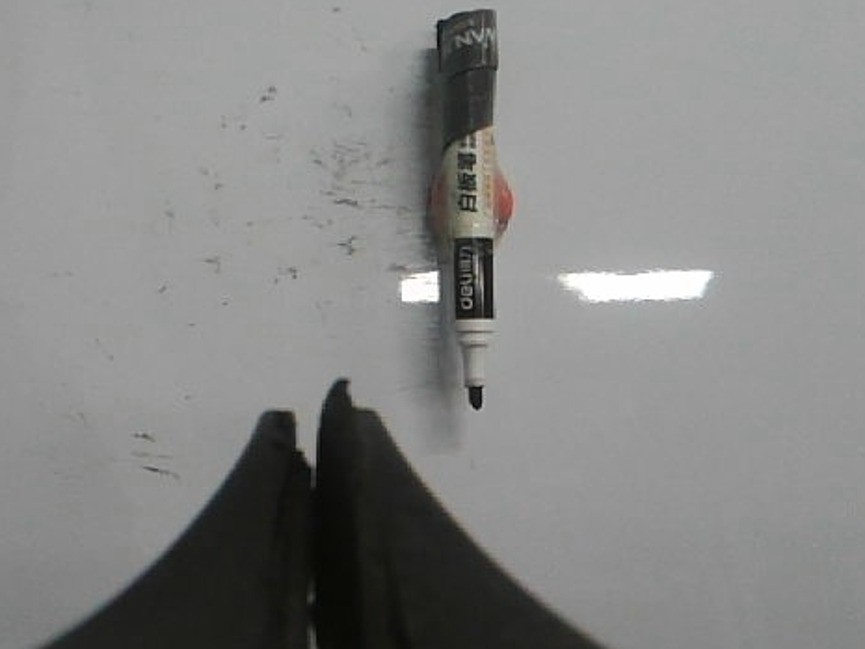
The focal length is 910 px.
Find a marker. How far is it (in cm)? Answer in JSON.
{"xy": [471, 235], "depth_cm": 31.3}
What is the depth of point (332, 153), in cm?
34.3
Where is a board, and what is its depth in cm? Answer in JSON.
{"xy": [8, 86], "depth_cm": 34.3}
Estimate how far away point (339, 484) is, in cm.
10.3
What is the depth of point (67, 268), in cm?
33.8
